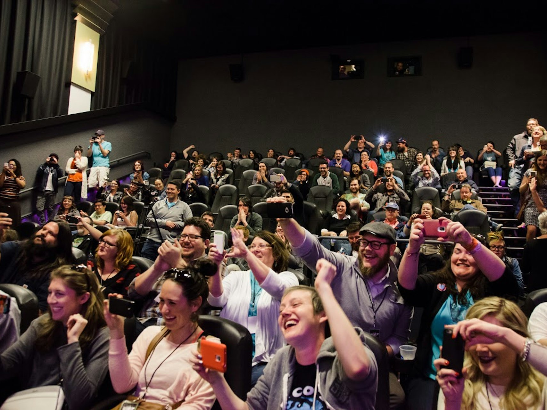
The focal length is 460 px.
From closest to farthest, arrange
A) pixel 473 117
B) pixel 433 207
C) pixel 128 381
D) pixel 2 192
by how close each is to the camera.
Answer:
pixel 128 381, pixel 433 207, pixel 2 192, pixel 473 117

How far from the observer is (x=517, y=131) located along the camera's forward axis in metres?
9.79

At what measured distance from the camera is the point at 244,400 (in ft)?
5.70

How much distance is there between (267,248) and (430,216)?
8.20 ft

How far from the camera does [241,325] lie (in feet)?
6.23

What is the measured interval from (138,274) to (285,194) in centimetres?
187

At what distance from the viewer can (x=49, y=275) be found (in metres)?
2.58

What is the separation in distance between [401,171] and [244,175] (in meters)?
2.88

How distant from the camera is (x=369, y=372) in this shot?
4.54 feet

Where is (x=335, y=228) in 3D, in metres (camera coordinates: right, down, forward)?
(0.73, 0.28, 5.48)

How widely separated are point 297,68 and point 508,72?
4780mm

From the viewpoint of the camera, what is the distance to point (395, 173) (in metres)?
7.50

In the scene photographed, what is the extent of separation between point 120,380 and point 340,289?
100 centimetres

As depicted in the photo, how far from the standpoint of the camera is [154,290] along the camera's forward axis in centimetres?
250

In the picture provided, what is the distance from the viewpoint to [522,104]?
9.79 m

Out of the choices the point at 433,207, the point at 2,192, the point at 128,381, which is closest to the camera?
the point at 128,381

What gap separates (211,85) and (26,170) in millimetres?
5874

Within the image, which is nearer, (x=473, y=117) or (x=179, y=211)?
(x=179, y=211)

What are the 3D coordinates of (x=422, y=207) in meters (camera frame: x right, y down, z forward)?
(1.58, 0.03, 4.88)

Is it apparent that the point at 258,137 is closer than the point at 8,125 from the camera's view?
No

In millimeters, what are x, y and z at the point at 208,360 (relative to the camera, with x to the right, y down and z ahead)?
(-192, 461, 1377)

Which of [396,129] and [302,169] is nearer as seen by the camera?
[302,169]

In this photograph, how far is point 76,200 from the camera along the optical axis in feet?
26.3
